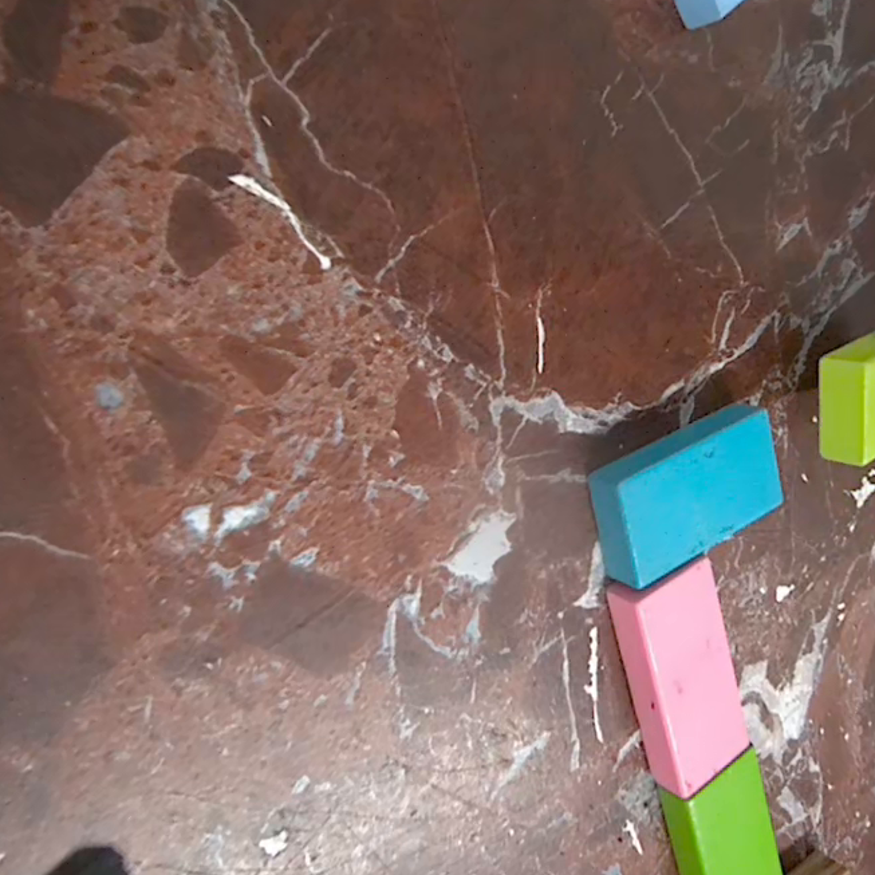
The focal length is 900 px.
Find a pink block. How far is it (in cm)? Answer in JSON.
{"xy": [667, 622], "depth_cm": 25.1}
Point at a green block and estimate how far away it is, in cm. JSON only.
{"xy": [713, 823], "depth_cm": 26.6}
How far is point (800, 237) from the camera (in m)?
0.296
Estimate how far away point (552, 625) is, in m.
0.247
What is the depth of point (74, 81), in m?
0.174
